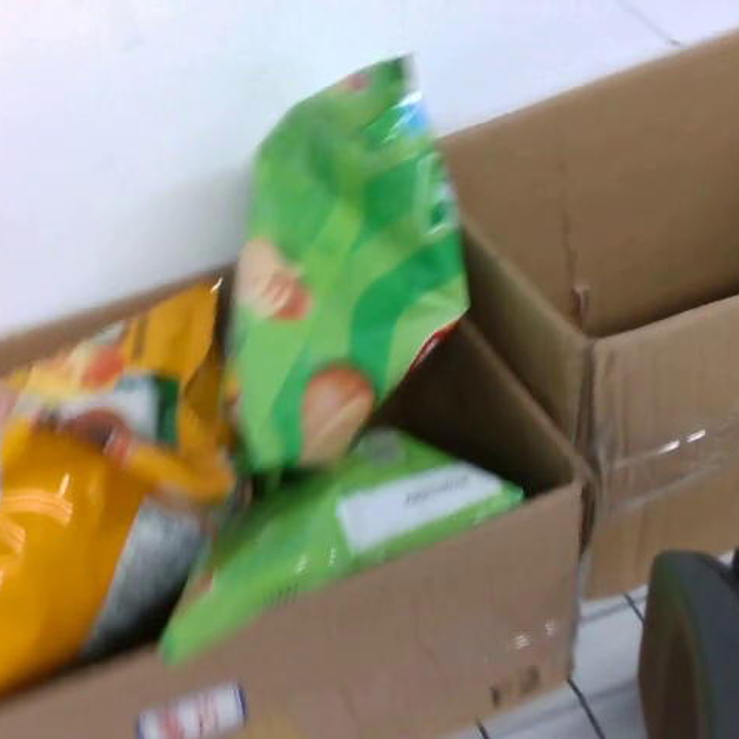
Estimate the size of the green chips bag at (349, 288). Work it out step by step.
Real size ≈ 15.3 cm
Opposite edges: (342, 452), (359, 72)
Apparent size = √((359 − 342)² + (452 − 72)²) = 380 px
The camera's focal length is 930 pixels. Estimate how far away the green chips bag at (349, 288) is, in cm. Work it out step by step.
Depth = focal length × real size / apparent size = 930 × 15.3 / 380 = 37.4 cm
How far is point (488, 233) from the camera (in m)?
0.502
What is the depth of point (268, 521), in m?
0.347
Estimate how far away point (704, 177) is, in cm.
53.6
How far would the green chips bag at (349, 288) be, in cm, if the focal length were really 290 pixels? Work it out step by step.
Depth = focal length × real size / apparent size = 290 × 15.3 / 380 = 11.7 cm
